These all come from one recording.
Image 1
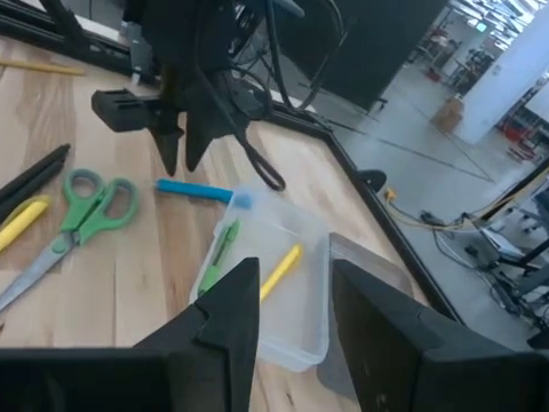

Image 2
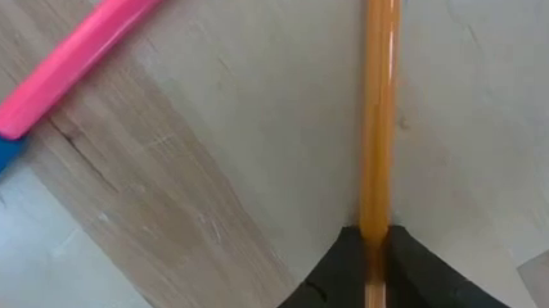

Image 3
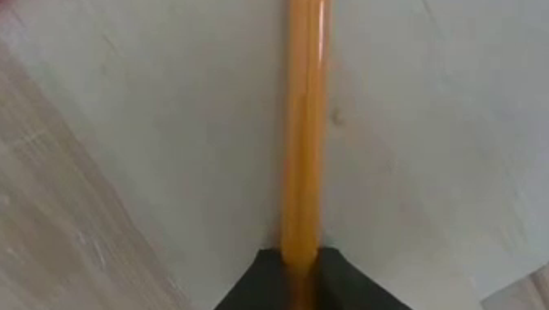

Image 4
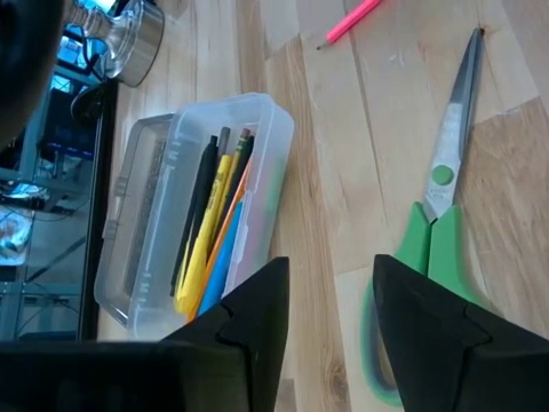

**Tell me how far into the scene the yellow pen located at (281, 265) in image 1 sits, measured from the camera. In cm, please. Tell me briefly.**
It's about 42.4 centimetres away.

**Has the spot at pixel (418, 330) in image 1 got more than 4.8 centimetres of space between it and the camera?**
yes

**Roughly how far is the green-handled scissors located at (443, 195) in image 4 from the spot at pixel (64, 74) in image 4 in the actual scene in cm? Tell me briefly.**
It's about 395.4 centimetres.

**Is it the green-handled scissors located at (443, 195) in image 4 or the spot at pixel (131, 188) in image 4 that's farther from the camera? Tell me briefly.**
It would be the spot at pixel (131, 188) in image 4.

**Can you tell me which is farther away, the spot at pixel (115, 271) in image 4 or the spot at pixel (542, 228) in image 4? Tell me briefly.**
The spot at pixel (115, 271) in image 4 is deeper.

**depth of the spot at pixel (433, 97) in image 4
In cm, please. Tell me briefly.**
I'd say 20.4 centimetres.

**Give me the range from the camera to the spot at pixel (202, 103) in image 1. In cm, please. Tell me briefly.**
About 35.2 centimetres.

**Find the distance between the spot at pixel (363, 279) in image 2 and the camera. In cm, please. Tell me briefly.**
Its depth is about 7.5 centimetres.

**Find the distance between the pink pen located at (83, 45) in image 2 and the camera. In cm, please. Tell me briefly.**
About 8.7 centimetres.

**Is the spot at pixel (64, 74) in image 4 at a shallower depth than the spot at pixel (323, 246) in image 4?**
no

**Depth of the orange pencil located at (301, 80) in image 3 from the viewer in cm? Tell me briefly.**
It's about 8.8 centimetres away.

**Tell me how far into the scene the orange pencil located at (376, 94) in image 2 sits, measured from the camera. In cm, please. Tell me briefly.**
About 8.5 centimetres.

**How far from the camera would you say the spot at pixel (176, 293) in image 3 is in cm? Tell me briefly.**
It's roughly 9.6 centimetres from the lens.

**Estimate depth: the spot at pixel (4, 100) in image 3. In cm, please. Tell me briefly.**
I'd say 8.4 centimetres.

